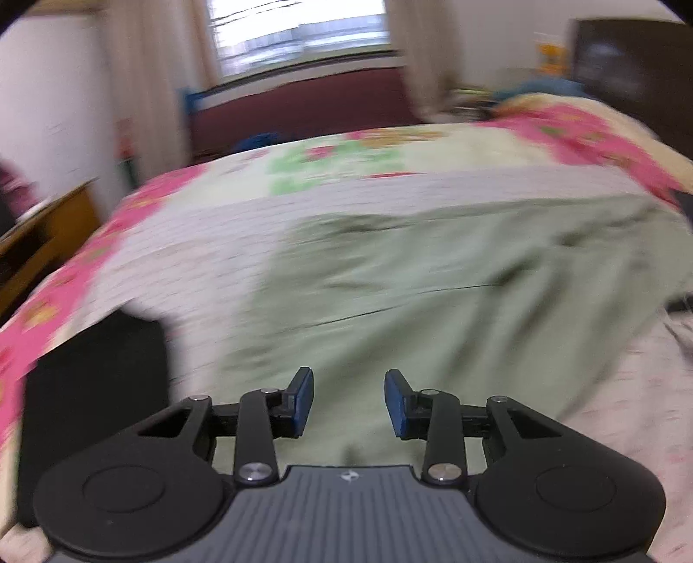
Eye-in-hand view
Find the pale green pants. Give the pixel, then the depth in centimeters. Not visible? Then just say "not visible".
(433, 295), 27.8 centimetres

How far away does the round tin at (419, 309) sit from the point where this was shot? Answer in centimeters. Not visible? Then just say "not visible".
not visible

Does the camera see pixel (223, 284) at a greater distance than pixel (302, 326)?
yep

Find a bed and give the pixel. Not visible? Then just say "not visible".
(191, 243)

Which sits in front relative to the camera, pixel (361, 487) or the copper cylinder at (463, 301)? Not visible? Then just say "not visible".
not visible

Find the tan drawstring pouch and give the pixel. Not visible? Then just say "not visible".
not visible

